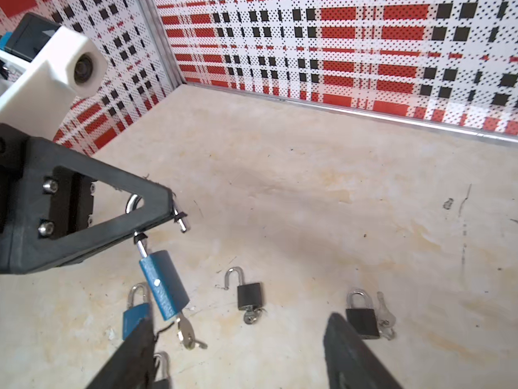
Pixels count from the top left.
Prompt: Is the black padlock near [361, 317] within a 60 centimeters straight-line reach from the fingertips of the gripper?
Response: Yes

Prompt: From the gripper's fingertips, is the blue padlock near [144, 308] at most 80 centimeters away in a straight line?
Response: Yes

